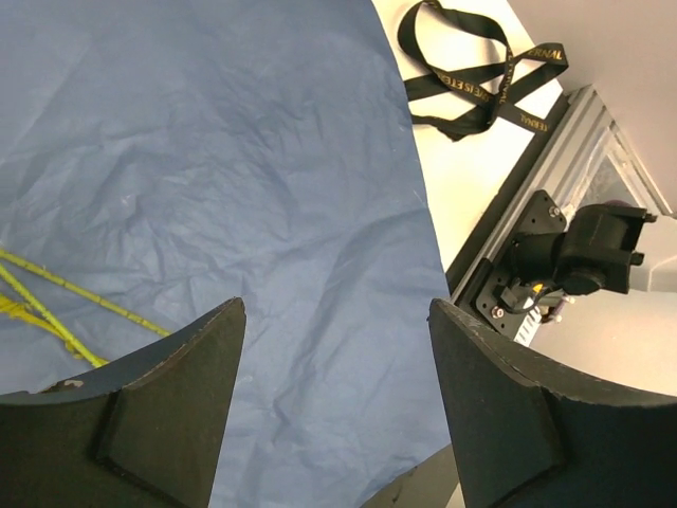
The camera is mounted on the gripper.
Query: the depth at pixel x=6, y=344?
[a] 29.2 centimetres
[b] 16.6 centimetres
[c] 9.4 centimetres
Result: [a]
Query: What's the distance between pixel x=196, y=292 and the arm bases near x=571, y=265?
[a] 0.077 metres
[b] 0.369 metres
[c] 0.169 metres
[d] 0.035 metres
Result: [b]
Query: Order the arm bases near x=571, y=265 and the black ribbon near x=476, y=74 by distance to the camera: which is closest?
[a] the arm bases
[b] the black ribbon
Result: [a]
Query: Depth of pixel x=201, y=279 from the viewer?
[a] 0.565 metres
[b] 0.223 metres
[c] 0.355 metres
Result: [c]
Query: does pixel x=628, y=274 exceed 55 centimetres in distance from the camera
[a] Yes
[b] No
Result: [b]
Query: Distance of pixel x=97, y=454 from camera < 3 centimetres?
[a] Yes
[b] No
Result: [b]
